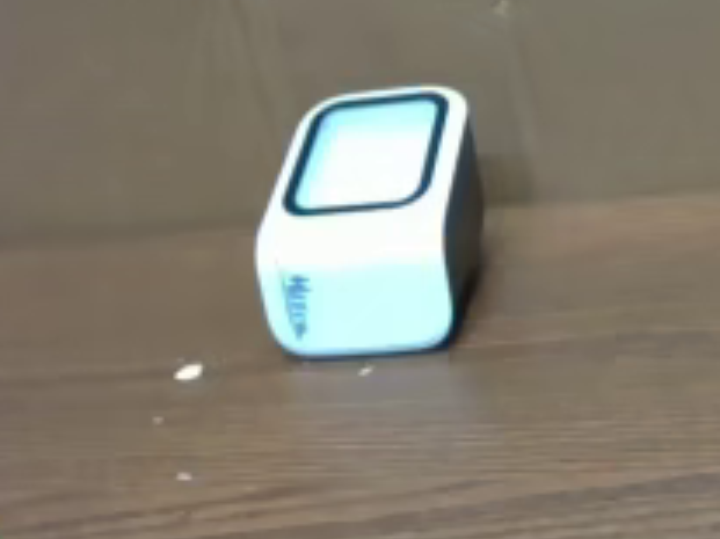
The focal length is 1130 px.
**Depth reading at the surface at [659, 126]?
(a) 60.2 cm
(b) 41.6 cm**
(a) 60.2 cm

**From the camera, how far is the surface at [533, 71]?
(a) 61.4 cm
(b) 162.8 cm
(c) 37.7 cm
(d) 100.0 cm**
(a) 61.4 cm

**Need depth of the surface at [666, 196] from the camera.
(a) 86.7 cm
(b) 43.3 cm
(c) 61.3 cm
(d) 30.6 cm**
(c) 61.3 cm

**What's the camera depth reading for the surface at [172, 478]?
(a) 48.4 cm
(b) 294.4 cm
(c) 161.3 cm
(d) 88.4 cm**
(a) 48.4 cm

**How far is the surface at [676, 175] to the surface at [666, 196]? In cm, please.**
1.3 cm

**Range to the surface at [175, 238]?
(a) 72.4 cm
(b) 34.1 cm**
(a) 72.4 cm

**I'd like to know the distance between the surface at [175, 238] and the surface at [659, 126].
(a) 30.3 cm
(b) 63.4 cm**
(a) 30.3 cm

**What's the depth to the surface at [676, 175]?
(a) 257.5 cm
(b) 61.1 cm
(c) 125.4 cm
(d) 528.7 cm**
(b) 61.1 cm

